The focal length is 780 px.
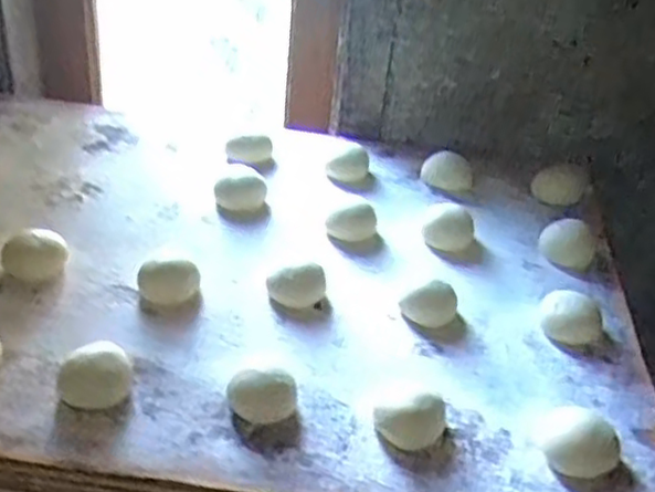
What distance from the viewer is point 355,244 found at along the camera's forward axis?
648mm

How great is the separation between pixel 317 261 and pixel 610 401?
23.3cm

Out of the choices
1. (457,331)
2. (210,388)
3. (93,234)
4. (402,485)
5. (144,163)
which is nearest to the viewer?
(402,485)

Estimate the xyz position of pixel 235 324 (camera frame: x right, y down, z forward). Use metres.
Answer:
(-0.065, 0.056, 0.555)

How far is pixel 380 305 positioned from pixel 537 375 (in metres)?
0.122

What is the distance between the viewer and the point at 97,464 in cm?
45.0

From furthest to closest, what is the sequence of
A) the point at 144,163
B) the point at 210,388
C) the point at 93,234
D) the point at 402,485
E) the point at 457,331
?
the point at 144,163
the point at 93,234
the point at 457,331
the point at 210,388
the point at 402,485

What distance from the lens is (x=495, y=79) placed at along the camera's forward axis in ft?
2.549

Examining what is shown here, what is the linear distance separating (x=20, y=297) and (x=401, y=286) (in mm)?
281

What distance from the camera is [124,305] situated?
0.563 metres

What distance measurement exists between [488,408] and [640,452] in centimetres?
9.4

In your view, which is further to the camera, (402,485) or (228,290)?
(228,290)

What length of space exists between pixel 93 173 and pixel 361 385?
0.347 metres

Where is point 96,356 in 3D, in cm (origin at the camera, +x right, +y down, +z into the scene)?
(-14.4, 6.9, 48.6)

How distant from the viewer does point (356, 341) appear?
0.547 metres

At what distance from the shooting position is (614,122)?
778 mm

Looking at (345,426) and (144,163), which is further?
(144,163)

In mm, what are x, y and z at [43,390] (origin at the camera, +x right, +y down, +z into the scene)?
(-179, 91, 492)

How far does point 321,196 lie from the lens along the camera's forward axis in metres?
0.700

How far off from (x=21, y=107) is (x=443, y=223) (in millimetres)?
470

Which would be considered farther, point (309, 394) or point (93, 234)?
point (93, 234)

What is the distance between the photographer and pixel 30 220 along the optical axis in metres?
0.648

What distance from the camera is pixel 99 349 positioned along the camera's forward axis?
0.490 m
